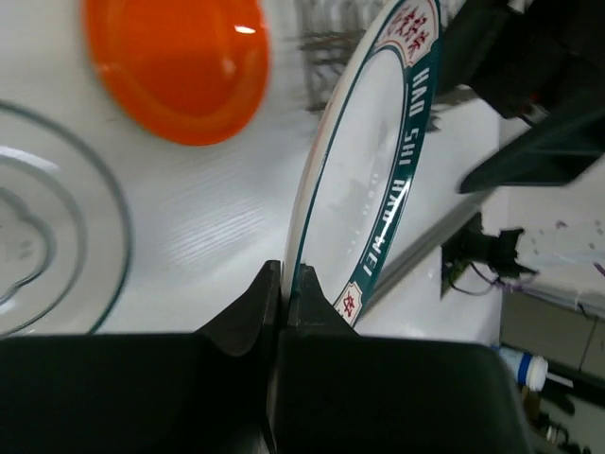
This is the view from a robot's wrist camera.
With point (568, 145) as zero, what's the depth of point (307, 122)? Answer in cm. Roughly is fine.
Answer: 22 cm
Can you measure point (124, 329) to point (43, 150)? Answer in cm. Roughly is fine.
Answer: 15 cm
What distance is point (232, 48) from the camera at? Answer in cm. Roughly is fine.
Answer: 31 cm
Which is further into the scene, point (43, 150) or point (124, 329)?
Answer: point (124, 329)
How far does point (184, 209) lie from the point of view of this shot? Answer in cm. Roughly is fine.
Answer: 32 cm
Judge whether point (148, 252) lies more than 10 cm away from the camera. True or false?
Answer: true
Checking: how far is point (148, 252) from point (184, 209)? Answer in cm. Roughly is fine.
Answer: 5 cm
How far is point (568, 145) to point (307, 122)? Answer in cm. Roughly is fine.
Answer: 26 cm
